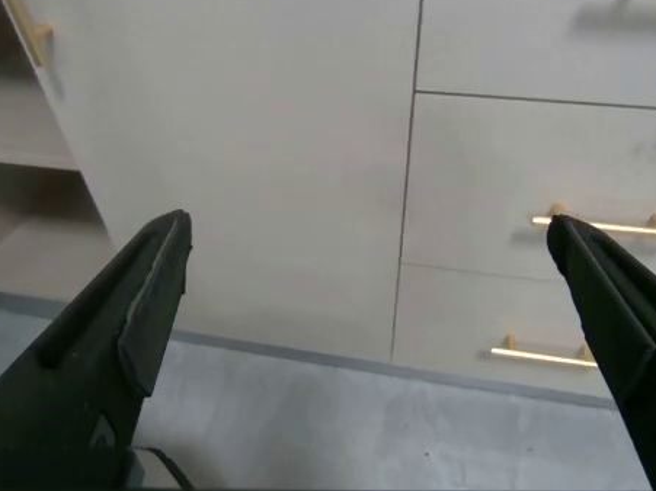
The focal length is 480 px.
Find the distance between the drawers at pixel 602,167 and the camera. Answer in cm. 42.5 cm
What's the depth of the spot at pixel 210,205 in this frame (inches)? 22.6 in
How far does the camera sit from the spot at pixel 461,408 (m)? 0.765 m
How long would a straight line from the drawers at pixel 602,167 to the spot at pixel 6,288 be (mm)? 924 mm
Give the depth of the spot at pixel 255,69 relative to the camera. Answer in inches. 17.3 in
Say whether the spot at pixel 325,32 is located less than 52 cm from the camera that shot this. yes
